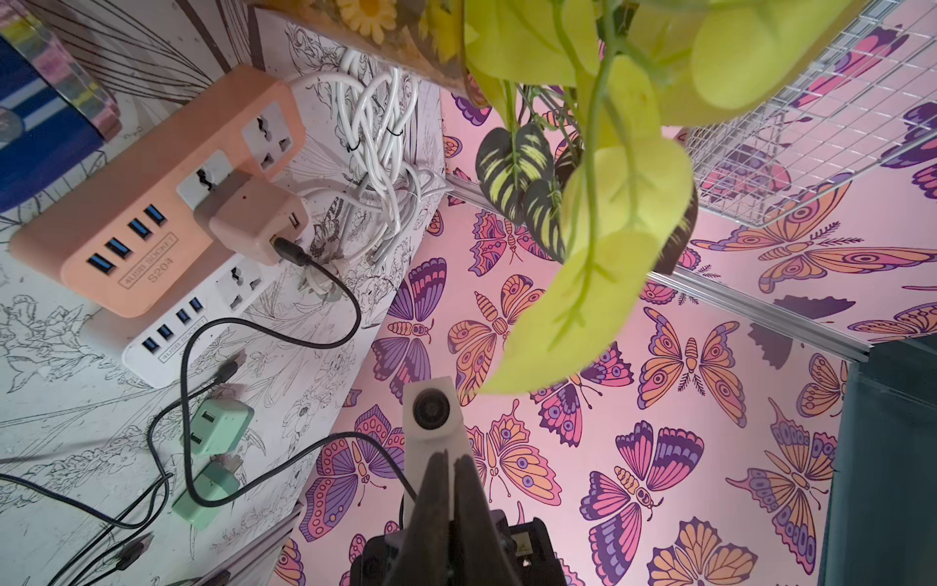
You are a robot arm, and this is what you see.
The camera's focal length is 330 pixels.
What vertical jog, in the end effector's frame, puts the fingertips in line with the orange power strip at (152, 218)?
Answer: Up 0.041 m
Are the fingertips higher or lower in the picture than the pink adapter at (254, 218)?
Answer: Lower
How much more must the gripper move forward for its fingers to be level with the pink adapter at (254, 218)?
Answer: Approximately 0.121 m
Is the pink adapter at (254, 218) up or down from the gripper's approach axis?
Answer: Up
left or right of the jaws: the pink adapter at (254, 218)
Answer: Left
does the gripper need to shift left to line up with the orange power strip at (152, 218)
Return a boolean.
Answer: True
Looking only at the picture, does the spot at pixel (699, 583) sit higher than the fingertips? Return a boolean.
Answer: False
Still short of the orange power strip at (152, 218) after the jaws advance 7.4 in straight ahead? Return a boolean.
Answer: False
